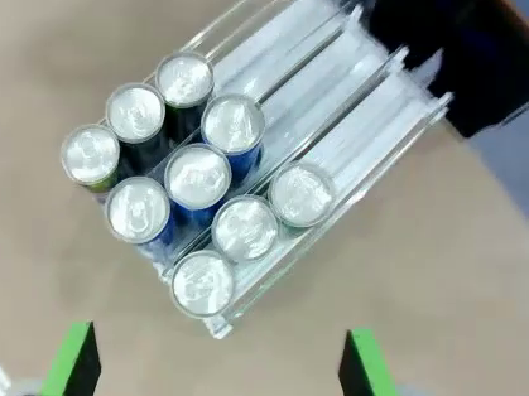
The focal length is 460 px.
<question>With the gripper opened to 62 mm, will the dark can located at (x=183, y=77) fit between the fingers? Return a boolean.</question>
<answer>true</answer>
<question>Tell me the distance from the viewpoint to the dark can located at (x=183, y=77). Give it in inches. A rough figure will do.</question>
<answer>It's roughly 15 in from the lens.</answer>
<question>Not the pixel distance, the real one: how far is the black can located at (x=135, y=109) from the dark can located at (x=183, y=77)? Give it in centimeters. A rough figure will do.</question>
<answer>About 5 cm, straight-line.</answer>
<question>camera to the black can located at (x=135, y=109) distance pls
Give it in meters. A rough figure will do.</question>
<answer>That's 0.38 m.</answer>
